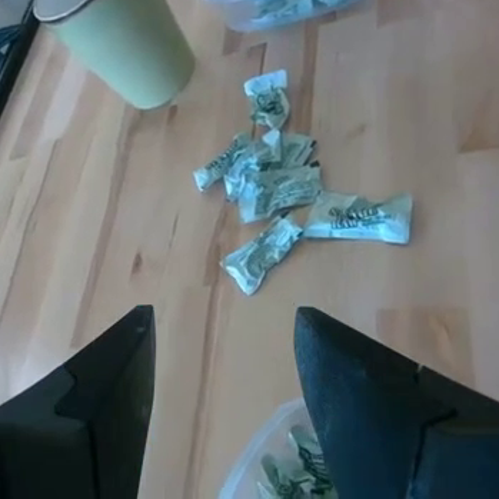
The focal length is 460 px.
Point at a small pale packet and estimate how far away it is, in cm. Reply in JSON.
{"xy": [346, 218], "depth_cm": 27.3}
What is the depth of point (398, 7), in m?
0.332
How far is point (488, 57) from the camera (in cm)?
27.9
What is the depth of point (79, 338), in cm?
34.8
